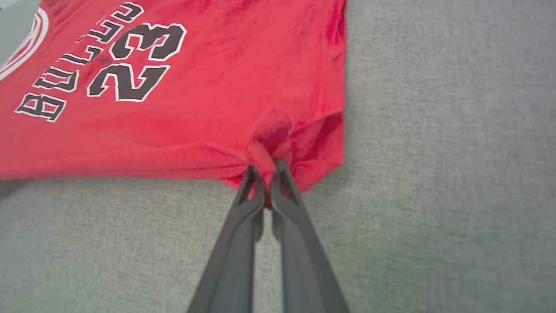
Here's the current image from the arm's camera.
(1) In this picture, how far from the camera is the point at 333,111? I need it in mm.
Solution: about 153 mm
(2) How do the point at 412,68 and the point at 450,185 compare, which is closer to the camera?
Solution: the point at 450,185
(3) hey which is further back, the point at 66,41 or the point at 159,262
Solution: the point at 66,41
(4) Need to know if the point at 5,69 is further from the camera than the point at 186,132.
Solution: yes
